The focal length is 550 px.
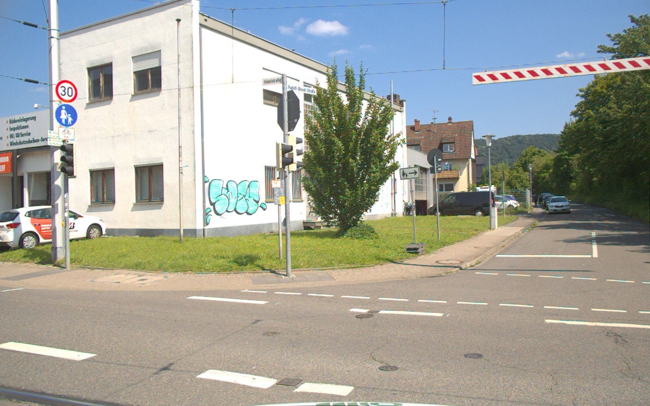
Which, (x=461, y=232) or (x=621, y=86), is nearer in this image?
(x=461, y=232)

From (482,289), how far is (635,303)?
261cm

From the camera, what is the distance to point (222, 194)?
2190 centimetres

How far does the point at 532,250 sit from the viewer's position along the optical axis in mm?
17814

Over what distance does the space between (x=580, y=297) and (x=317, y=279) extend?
5.33 meters

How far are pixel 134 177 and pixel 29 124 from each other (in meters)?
7.19

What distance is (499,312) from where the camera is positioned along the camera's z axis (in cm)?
849

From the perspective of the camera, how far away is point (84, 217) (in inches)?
816

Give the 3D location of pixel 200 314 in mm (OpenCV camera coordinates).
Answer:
(-2003, 1685, 8451)

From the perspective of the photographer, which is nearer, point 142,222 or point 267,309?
point 267,309

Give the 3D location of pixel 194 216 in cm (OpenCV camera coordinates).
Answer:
(-510, 61, 2060)

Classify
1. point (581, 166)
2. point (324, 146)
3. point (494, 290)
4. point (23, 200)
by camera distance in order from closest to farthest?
1. point (494, 290)
2. point (324, 146)
3. point (23, 200)
4. point (581, 166)

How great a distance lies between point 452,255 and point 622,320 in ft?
26.5

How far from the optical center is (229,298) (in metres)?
9.91

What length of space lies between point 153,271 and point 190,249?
3016 mm

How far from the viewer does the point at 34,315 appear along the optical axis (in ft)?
27.7

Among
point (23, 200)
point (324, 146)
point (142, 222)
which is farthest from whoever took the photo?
point (23, 200)

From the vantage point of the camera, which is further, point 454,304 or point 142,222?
point 142,222

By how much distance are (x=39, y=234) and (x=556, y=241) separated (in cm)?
1855

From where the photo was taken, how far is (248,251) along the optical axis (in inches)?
619

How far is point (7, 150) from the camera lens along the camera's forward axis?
26.3 metres

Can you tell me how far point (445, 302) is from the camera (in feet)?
30.9

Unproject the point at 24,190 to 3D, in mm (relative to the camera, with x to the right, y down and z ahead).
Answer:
(-14582, -403, 26077)
